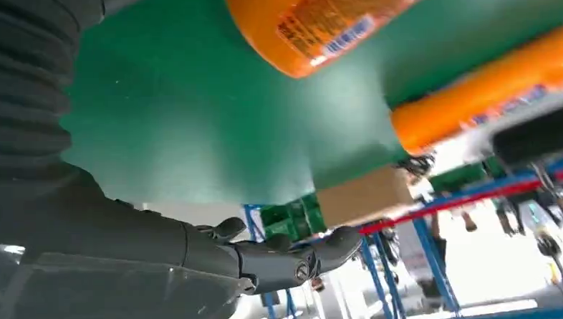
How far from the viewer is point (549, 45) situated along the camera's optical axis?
13.89 inches

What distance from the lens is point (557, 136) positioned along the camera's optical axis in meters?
0.70

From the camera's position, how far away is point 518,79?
0.36 meters

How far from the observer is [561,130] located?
0.69 m

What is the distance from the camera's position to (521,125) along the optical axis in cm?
74.4

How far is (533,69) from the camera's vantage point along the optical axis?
35.5 cm

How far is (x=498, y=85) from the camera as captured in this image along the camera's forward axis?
14.68 inches

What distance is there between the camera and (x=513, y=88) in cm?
36.7

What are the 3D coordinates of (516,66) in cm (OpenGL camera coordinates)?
(27.9, 11.0, -36.4)

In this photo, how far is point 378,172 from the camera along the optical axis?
2.563 feet
